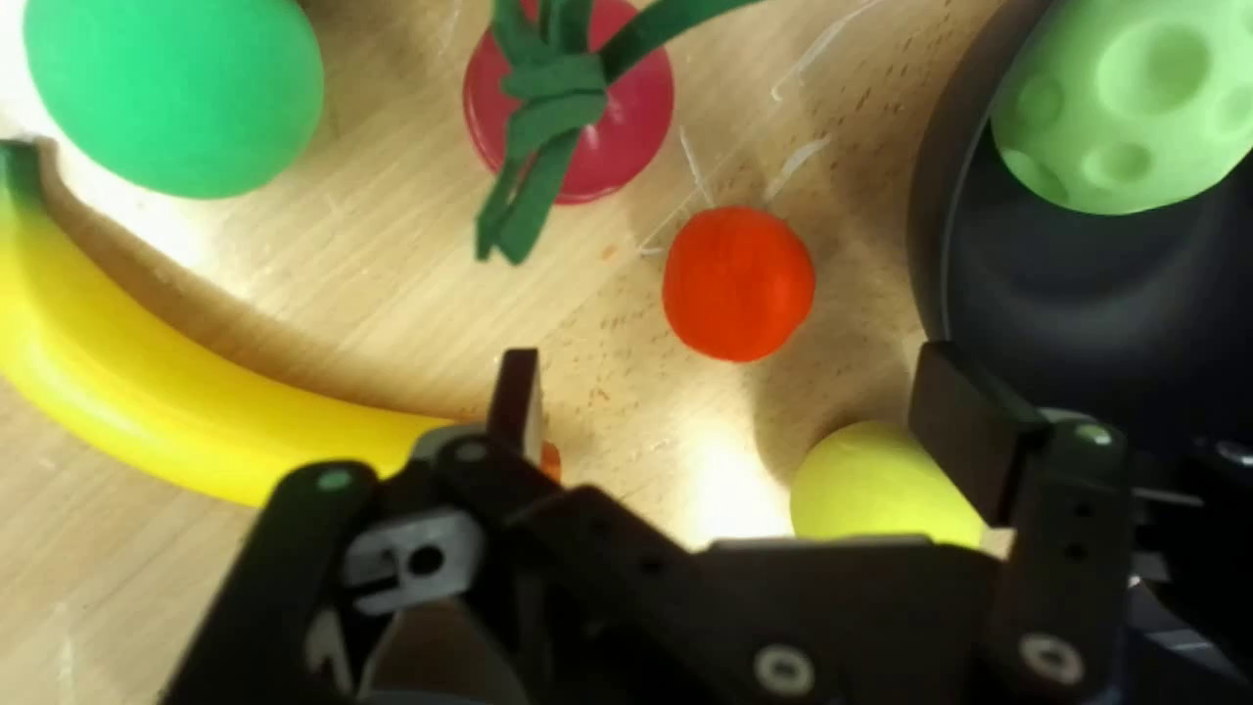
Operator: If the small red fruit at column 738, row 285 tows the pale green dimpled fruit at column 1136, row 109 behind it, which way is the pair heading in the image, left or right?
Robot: left
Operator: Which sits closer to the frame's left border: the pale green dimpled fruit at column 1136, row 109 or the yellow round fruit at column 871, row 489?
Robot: the yellow round fruit
